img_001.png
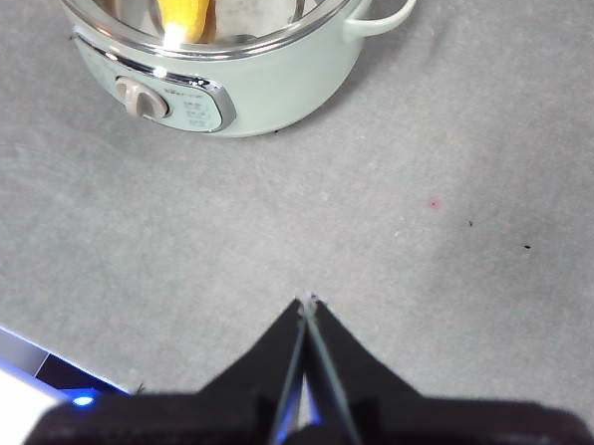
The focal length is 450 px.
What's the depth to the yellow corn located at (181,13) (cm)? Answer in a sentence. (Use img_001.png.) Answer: The camera is separated from the yellow corn located at (181,13) by 34.2cm.
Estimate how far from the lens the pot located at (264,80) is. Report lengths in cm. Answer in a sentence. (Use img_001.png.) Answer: Along the camera's viewing axis, the pot located at (264,80) is 31.6cm out.
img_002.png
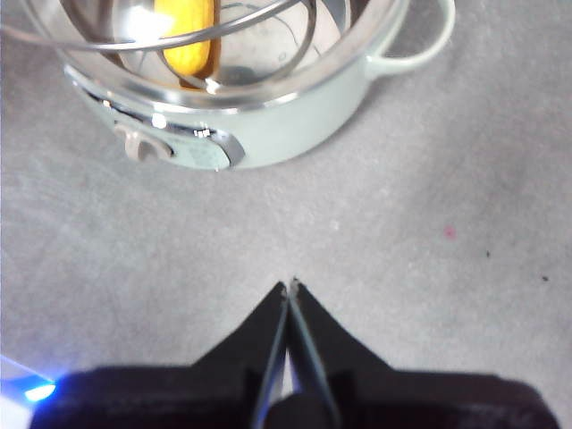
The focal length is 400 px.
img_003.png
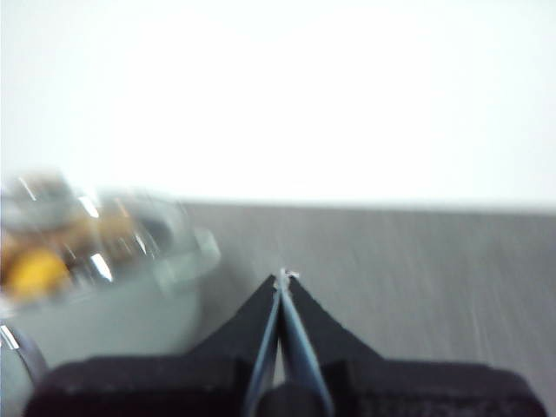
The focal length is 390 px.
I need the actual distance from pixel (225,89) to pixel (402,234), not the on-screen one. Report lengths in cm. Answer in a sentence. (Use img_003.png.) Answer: As the crow flies, pixel (225,89) to pixel (402,234) is 41.0cm.
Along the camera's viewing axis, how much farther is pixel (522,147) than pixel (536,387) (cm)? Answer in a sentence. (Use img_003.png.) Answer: Pixel (522,147) is more remote from the camera than pixel (536,387) by 30.2cm.
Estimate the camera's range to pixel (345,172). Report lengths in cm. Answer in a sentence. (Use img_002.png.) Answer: Measured from the camera, pixel (345,172) is 35.9cm away.
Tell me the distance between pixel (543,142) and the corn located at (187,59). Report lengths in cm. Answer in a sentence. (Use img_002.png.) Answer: The distance of pixel (543,142) from the corn located at (187,59) is about 31.4cm.
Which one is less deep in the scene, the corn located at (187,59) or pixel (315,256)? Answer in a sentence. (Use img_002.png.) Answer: Measured from the camera, the closer of the corn located at (187,59) and pixel (315,256) is the corn located at (187,59).
